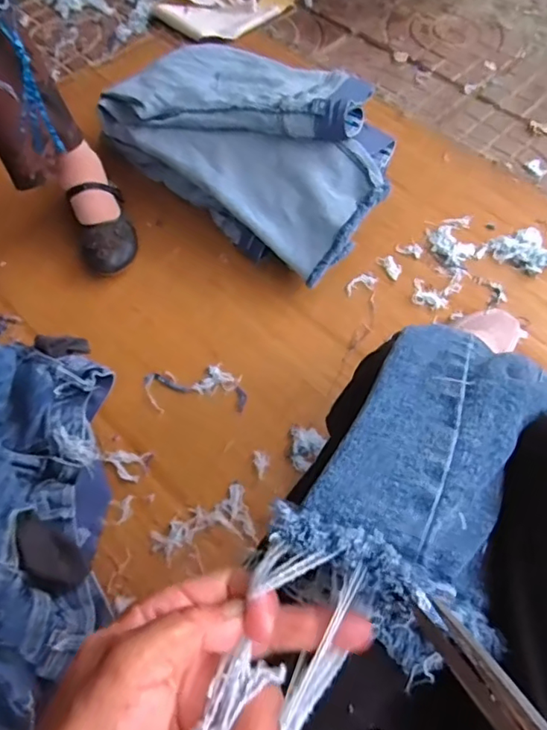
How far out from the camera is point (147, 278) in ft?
2.840

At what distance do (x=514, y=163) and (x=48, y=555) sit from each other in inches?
38.09

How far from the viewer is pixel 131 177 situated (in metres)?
1.010

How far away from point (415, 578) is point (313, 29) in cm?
134.5

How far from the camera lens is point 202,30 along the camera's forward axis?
1.228 metres

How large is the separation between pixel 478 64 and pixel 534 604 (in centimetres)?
121.2

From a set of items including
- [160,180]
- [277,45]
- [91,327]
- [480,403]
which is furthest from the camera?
[277,45]

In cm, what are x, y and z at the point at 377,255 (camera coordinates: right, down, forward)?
(16.4, -17.3, 86.1)

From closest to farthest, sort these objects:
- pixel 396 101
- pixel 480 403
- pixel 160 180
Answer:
pixel 480 403, pixel 160 180, pixel 396 101

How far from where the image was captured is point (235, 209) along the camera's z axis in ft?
2.747

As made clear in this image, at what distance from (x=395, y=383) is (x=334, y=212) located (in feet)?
1.816

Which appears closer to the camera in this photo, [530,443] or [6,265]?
[530,443]

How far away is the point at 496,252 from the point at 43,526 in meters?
0.749

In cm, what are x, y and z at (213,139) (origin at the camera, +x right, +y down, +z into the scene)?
(-9.4, -35.2, 85.1)

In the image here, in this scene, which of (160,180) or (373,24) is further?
(373,24)

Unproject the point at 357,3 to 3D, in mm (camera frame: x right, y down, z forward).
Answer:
(202, -870, 1299)

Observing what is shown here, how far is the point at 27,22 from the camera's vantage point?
1.320m

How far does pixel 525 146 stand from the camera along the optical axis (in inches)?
39.83

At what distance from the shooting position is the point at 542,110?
107.1cm

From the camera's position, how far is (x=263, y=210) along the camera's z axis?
83.1 cm

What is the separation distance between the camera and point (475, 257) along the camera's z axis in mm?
860

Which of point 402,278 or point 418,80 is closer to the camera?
point 402,278

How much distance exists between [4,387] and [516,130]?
1.000 metres
